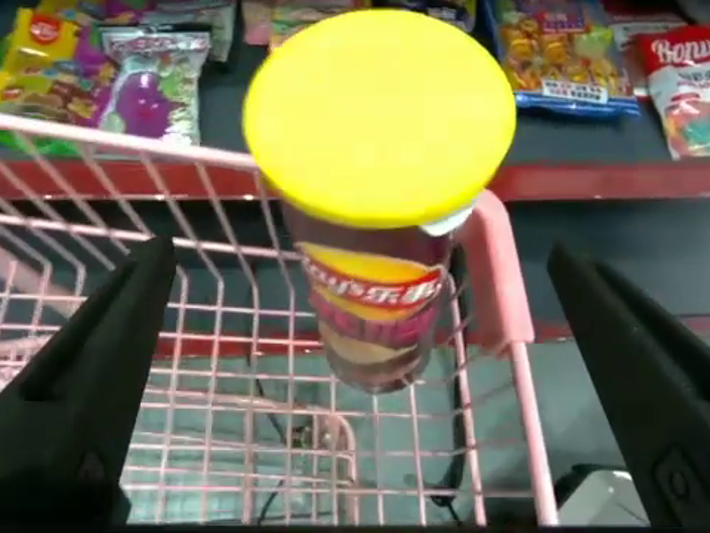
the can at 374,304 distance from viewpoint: 149mm
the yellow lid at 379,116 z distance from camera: 116mm
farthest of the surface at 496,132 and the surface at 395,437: the surface at 395,437
